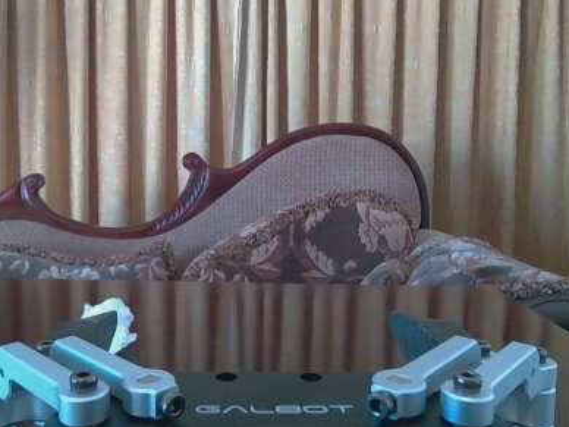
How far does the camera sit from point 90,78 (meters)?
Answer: About 2.410m
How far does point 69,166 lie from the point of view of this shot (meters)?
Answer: About 2.461m
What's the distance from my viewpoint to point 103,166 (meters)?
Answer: About 2.452m
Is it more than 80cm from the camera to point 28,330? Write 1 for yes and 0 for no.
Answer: 0
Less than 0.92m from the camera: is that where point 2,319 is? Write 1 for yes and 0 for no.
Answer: 1
